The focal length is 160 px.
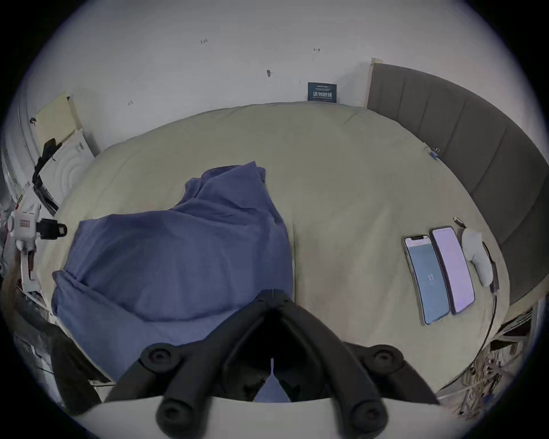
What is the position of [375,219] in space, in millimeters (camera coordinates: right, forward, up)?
(164, 234, 1)

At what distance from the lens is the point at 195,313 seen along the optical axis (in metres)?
0.15

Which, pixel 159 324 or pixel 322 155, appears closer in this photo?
pixel 159 324

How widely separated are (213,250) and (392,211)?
293 mm

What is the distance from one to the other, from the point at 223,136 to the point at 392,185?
48.6cm

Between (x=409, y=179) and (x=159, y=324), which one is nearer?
(x=159, y=324)

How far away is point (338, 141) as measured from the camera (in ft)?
1.27

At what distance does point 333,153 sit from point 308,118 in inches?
11.06

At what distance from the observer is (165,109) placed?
74.3cm

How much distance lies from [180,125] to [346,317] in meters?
0.98

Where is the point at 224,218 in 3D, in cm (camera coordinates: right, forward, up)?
(-6.6, 20.9, 0.2)

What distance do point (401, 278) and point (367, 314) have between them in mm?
76

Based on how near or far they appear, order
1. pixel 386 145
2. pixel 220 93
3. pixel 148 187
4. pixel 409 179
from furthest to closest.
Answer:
pixel 220 93
pixel 386 145
pixel 148 187
pixel 409 179

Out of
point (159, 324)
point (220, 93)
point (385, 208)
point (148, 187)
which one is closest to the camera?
point (159, 324)

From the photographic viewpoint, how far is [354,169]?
12.16 inches

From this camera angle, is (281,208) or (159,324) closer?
(159,324)

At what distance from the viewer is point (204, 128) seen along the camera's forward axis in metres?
0.55

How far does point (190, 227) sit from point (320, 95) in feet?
3.33

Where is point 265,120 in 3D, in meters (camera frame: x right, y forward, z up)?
(-0.035, 0.533, 0.370)

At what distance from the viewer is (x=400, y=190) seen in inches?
10.43

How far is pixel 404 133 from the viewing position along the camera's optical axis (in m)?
0.41

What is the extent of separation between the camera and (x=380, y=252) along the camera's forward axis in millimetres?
201

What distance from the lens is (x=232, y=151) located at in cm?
38.6
